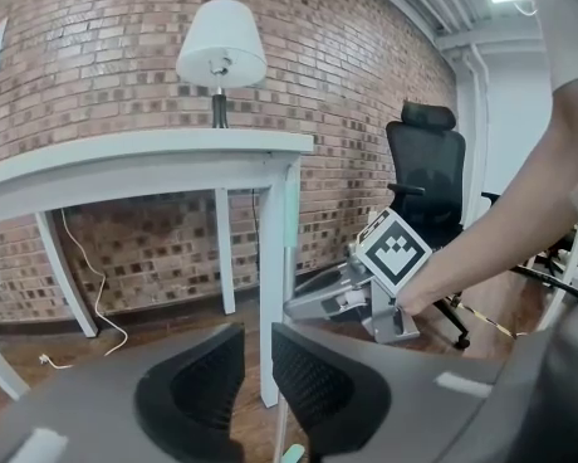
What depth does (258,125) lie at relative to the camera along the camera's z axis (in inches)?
30.91

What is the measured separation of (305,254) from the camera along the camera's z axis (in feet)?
3.802

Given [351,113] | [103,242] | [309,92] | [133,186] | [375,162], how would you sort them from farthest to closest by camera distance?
[375,162] > [351,113] > [309,92] > [103,242] > [133,186]

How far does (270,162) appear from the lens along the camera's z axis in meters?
0.262

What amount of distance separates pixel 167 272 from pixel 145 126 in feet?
2.098

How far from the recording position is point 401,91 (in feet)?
4.131

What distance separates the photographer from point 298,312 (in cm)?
24.1

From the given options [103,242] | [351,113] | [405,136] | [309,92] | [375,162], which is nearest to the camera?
[103,242]

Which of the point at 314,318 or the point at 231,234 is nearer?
the point at 314,318

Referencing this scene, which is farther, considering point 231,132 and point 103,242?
point 103,242

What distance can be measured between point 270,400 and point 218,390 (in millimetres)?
608

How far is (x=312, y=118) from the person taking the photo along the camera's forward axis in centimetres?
91.9

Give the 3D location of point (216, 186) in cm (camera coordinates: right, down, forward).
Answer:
(-9.6, -6.1, 23.7)

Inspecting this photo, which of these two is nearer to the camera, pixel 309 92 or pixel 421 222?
pixel 309 92

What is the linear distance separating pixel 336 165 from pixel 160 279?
1.126 meters

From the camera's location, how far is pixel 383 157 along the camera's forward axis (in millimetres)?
1313

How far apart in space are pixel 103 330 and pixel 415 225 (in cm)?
171.8

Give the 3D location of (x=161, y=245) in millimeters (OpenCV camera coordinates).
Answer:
(-549, 64, 702)

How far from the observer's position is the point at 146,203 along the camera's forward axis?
62.4 cm

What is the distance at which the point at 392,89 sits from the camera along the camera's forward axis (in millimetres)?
1198

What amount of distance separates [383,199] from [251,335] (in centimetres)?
133.2

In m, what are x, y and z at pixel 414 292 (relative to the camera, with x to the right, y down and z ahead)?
(0.147, 0.070, 0.200)

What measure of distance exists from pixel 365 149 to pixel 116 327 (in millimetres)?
1790
